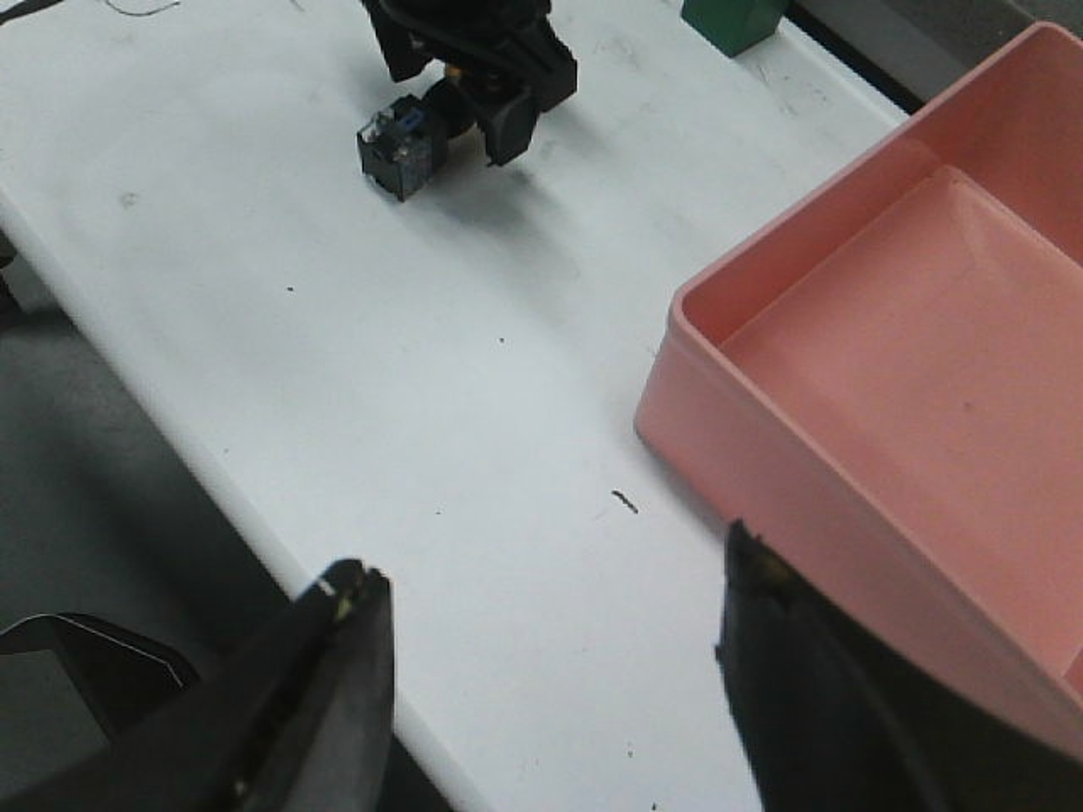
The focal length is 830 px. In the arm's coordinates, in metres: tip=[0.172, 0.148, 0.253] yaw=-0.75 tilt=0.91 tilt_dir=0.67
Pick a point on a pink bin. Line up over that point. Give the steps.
Pink bin: pixel (867, 384)
Going straight down, the gripper lands at: (443, 787)
Offset right in the picture ≈ 0.210 m
Offset up in the picture ≈ 0.189 m
Picture right, in the arm's axes = (cos(yaw), sin(yaw)) = (cos(-0.75), sin(-0.75)) = (0.732, -0.682)
Picture up, in the arm's axes = (-sin(yaw), cos(yaw)) = (0.682, 0.732)
Move = offset right · picture right + offset up · picture up = 0.210 · (0.732, -0.682) + 0.189 · (0.682, 0.732) = (0.283, -0.005) m
New position = tip + move = (0.172, 0.148) + (0.283, -0.005) = (0.455, 0.143) m
Distance to move = √(0.283² + (-0.005)²) = 0.283 m
Lined up to begin with (within 0.02 m)? 0.283 ≥ 0.02, so no
